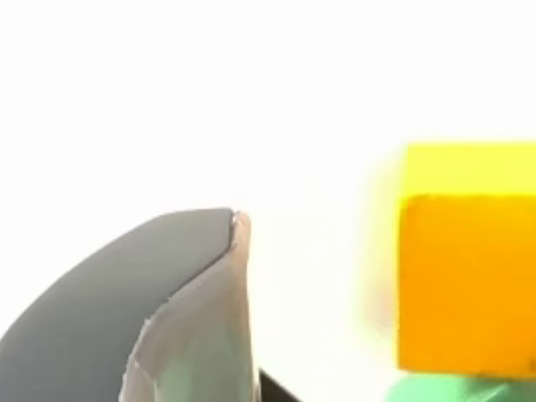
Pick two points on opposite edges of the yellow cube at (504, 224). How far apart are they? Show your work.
True span ~ 5.2 cm
Edge pixels: (504, 143), (504, 376)
Apparent span = 376 - 143 = 233 px
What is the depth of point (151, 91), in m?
0.201
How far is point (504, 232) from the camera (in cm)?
15.1
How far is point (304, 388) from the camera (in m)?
0.224
